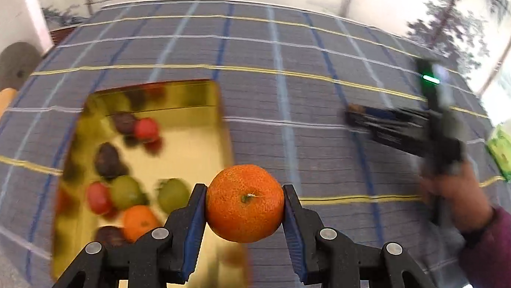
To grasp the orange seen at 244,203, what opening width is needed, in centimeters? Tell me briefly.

The orange seen at 244,203 has a width of 3.6 cm.

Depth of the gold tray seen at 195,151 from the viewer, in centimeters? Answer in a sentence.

Relative to the camera, the gold tray seen at 195,151 sits at a depth of 26.6 cm.

